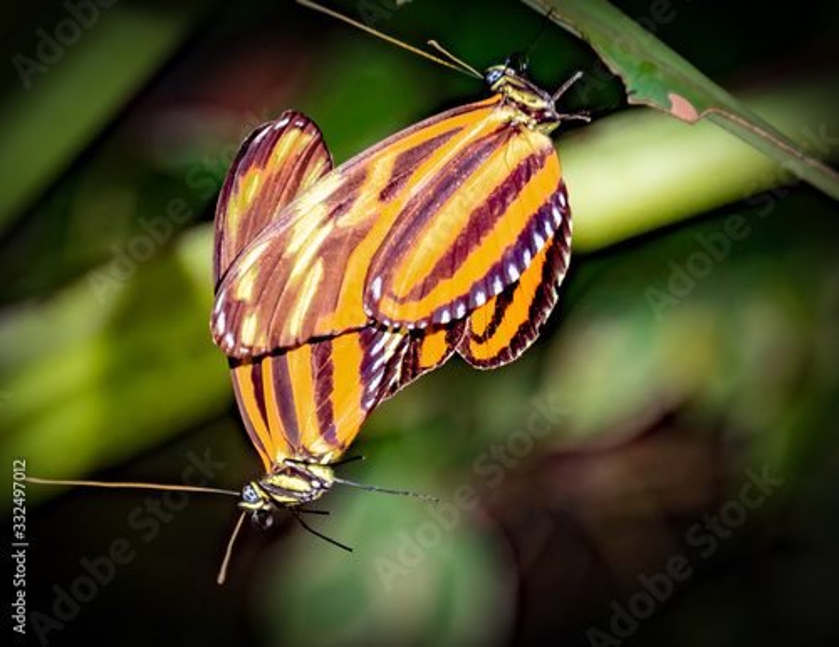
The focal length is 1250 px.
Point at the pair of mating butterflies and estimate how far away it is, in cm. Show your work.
Position in the image: (381, 270)
Edges: (240, 408), (573, 79)
Apparent size = sqrt((573 - 240)^2 + (408 - 79)^2) = 468 px
Real size: about 5.2 cm
Distance = focal length * real size / apparent size = 1250 * 5.2 / 468 = 13.9 cm
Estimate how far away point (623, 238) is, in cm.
14.7
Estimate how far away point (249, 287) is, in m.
0.135
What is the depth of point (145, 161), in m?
0.153
